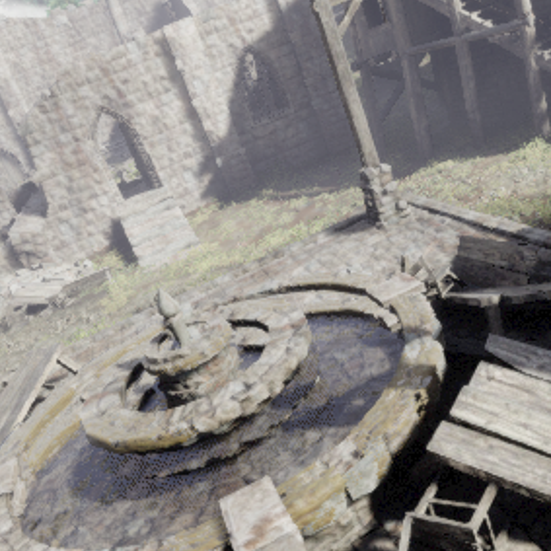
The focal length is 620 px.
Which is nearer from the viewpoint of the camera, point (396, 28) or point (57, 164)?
point (396, 28)

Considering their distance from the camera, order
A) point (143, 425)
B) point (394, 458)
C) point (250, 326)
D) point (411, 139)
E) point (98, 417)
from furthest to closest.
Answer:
point (411, 139) > point (250, 326) > point (98, 417) > point (143, 425) > point (394, 458)

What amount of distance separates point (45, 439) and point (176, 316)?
2.98 metres

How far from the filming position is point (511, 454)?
5.15 meters

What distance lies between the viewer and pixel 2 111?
43249mm

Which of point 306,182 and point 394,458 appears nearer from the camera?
point 394,458

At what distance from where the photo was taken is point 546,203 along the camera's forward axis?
15.4m

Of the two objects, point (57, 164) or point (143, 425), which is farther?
point (57, 164)

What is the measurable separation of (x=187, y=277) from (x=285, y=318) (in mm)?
12810

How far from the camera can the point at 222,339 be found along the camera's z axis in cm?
768

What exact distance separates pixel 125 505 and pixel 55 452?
2.15m

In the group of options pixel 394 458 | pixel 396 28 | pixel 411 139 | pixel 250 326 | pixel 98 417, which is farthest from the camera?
pixel 411 139

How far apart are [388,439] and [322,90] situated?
2405 cm

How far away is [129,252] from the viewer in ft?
86.4

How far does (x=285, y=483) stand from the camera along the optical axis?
5740mm

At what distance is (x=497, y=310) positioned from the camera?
22.4ft

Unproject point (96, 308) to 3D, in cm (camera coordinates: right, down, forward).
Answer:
(-602, 113, 2121)

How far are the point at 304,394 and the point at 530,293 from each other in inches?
112

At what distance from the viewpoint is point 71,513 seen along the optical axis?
23.1 ft

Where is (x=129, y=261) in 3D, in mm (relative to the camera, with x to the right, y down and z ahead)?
(-5866, -538, 25340)

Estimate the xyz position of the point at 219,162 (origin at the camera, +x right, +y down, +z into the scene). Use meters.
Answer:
(-2.45, -4.95, 27.54)

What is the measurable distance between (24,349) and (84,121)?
10.6 meters

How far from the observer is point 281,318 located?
8308 millimetres
